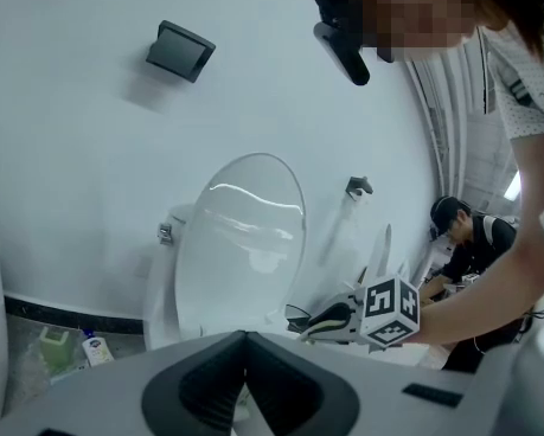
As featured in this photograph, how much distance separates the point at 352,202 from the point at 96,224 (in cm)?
133.4

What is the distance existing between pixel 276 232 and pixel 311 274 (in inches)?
30.30

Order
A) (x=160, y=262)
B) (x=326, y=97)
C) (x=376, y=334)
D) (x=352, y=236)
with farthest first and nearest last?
1. (x=352, y=236)
2. (x=326, y=97)
3. (x=160, y=262)
4. (x=376, y=334)

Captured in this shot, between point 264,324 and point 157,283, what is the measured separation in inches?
12.16

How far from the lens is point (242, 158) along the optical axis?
38.8cm

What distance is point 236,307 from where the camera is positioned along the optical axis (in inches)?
15.95

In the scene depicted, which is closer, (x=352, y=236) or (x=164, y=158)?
(x=164, y=158)

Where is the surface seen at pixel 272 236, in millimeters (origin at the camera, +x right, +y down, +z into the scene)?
(1, 47, 461)

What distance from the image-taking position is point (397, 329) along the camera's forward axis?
198 mm

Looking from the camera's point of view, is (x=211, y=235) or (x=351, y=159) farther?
(x=351, y=159)

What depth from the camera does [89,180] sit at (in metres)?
0.37

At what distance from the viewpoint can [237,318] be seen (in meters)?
0.40

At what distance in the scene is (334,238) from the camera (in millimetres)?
1170

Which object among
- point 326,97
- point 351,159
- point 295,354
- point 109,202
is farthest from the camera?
point 351,159

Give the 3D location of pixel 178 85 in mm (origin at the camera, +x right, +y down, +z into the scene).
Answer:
(-274, -432, 465)

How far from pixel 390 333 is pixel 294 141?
30.07 inches

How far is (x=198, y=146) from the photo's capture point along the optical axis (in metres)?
0.55

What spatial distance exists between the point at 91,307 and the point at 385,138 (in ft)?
6.59

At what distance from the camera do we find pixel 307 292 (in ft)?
3.83

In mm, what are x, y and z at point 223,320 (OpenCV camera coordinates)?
(-112, 246, 373)

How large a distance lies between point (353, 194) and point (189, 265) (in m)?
1.04

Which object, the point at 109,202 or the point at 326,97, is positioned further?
the point at 326,97

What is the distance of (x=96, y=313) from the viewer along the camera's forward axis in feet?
1.39
